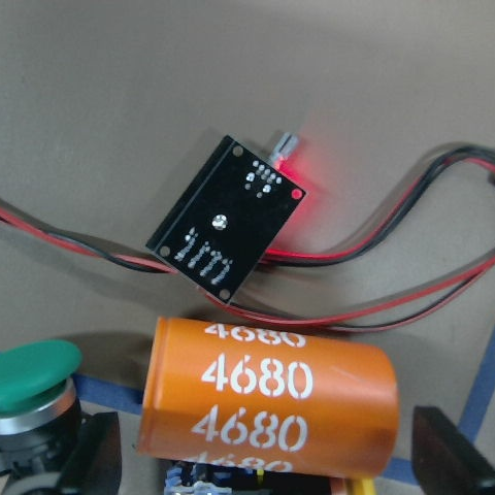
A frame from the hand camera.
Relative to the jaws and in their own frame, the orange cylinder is 0.3 inches left, 0.6 inches up and 0.6 inches back.
